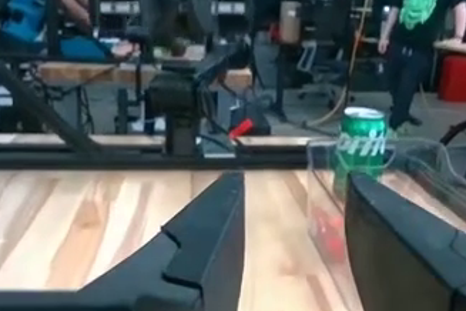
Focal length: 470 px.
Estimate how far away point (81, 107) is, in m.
1.857
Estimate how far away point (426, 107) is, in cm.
479.9
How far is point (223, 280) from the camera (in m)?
0.075
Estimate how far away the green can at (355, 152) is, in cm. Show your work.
Actual span ≈ 6.3 cm
Endpoints: (335, 151), (383, 155)
Apparent span = √((383 − 335)² + (155 − 151)²) = 48 px
Depth = focal length × actual span / apparent span = 470 × 6.3 / 48 = 61.7 cm
